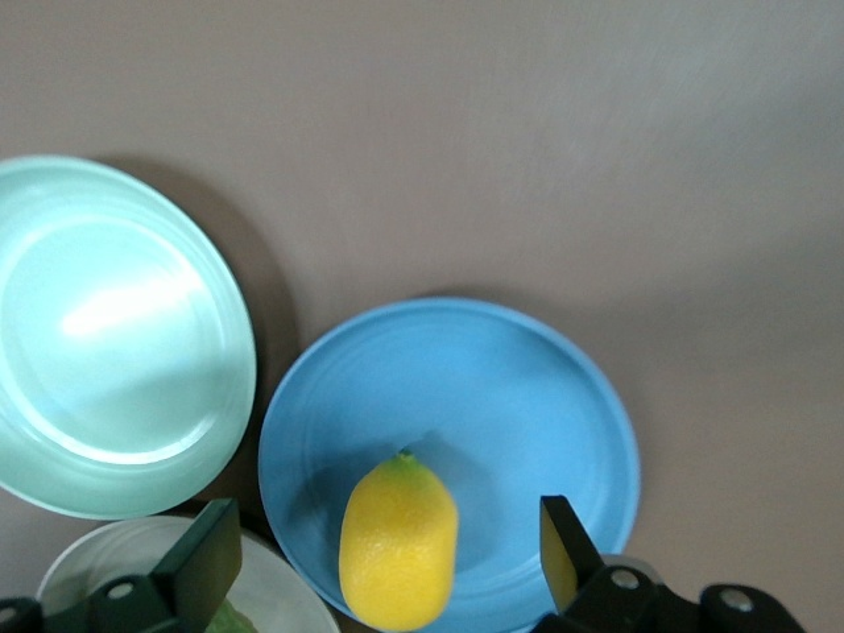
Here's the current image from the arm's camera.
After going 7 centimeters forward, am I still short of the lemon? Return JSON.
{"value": false}
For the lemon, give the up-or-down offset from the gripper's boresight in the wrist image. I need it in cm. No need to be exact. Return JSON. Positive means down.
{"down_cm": 4}
